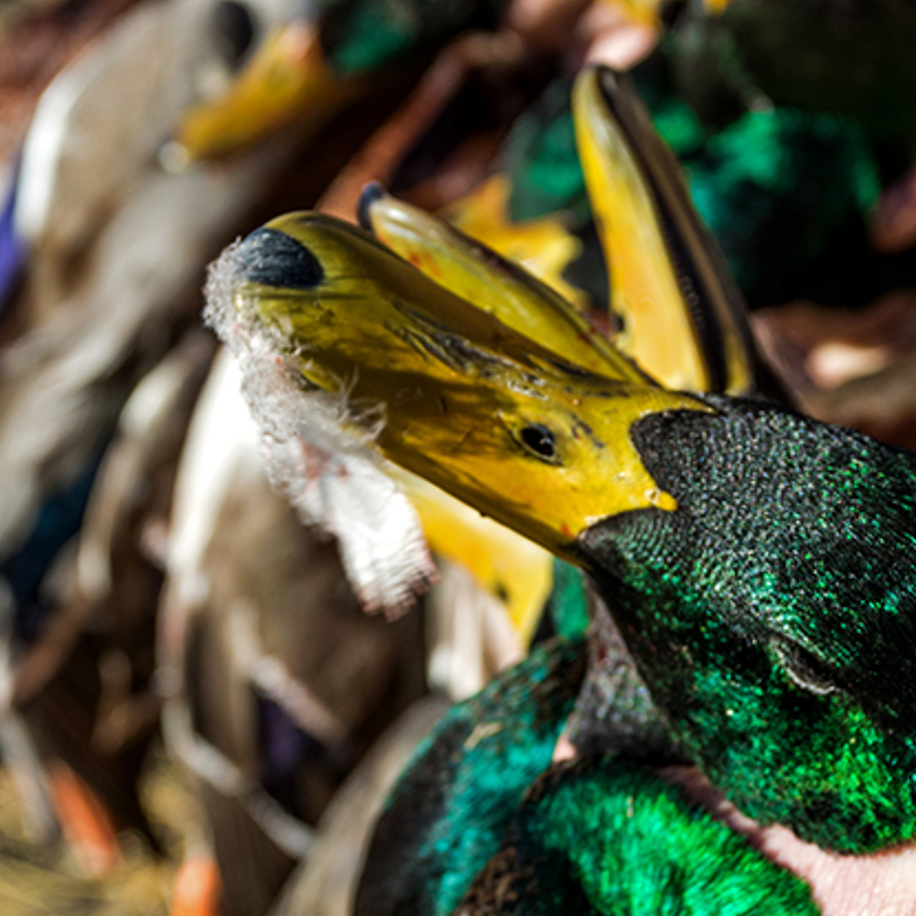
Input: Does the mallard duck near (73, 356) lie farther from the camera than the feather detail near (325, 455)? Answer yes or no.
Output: Yes
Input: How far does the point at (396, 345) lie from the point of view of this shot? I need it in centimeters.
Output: That's 24.7cm.
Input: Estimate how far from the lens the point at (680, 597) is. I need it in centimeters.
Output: Around 25.0cm.
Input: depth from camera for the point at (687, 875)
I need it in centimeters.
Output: Estimated at 26.2cm.
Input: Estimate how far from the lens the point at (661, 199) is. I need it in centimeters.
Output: 30.2cm.
